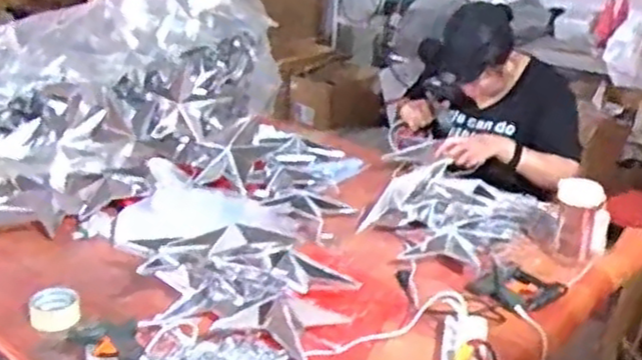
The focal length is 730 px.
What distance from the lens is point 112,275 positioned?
4.429ft

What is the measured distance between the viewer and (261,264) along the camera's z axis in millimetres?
1236

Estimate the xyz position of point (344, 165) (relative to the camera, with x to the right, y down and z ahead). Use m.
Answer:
(0.057, -0.036, 1.841)

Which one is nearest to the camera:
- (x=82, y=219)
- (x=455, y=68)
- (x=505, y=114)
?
(x=82, y=219)

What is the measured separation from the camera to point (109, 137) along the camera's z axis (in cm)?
160.3

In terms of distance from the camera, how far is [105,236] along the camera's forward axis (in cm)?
148.0

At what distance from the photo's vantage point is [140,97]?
68.51 inches

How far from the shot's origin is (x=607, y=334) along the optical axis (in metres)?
1.99

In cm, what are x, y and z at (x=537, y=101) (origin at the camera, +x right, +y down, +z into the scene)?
(57.4, -20.8, 196.6)

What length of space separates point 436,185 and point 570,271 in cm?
32.5

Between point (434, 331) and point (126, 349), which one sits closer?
point (126, 349)

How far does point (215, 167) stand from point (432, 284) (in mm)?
569

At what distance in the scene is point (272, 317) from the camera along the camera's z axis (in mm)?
1224

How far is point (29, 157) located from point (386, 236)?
2.525ft

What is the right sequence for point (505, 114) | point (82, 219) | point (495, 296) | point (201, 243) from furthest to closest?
point (505, 114) → point (82, 219) → point (495, 296) → point (201, 243)

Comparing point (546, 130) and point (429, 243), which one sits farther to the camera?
point (546, 130)

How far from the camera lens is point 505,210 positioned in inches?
61.72

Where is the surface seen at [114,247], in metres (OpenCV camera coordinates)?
(-0.384, 0.126, 1.359)

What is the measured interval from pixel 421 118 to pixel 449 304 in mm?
857

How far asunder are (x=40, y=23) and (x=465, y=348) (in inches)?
44.58

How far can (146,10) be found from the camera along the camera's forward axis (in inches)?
72.56

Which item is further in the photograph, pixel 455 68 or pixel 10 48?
pixel 455 68

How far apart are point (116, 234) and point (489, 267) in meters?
0.75
